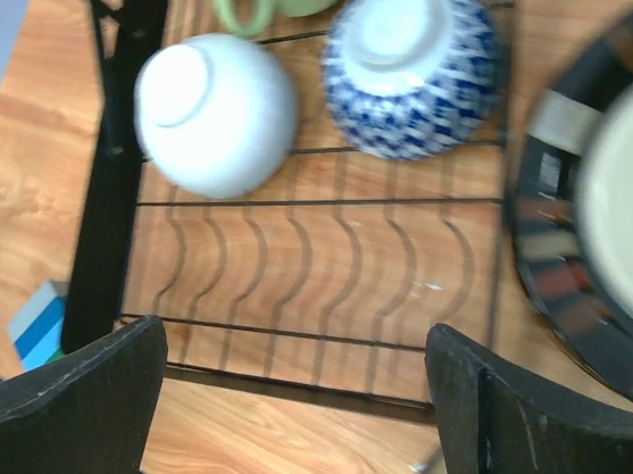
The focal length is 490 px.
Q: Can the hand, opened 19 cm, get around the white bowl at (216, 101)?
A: Yes
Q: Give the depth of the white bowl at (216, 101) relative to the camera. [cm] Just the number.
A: 30.5
